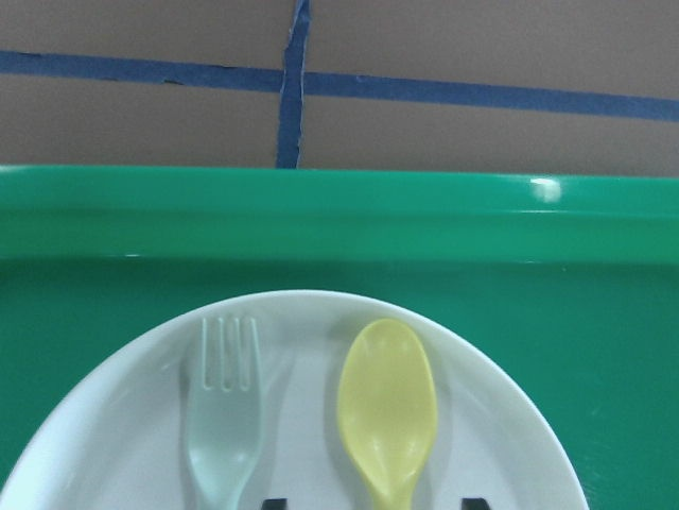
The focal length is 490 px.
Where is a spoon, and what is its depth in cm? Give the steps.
Pixel: (385, 395)
Edges: (337, 414), (436, 414)
Span in the image = 436 - 337 = 99 px
Real span ≈ 3.3 cm
Distance = focal length × real span / span in the image = 490 × 3.3 / 99 = 16.3 cm
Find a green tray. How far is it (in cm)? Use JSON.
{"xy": [553, 271], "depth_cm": 18.9}
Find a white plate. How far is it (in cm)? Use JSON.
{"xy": [104, 452], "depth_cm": 15.8}
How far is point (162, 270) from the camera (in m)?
0.179
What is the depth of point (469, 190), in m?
0.159
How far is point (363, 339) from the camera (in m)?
0.163
